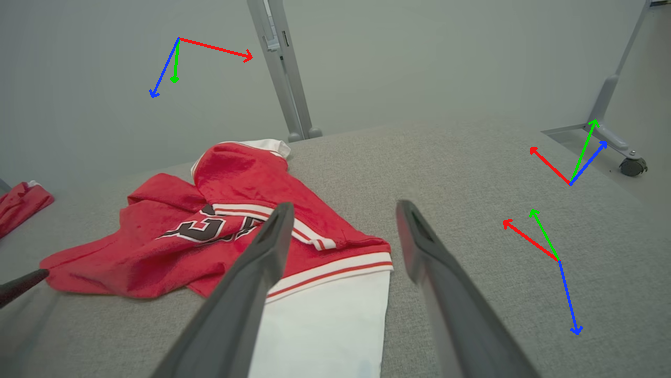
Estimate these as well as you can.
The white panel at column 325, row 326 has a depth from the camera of 209 mm.
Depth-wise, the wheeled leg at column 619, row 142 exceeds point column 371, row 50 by 124 mm.
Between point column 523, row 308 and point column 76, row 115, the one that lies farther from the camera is point column 76, row 115.
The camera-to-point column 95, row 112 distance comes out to 689 mm.
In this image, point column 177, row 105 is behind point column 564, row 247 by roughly 473 mm.
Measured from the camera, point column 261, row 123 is 766 mm away.
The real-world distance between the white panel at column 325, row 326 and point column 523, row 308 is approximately 159 mm.
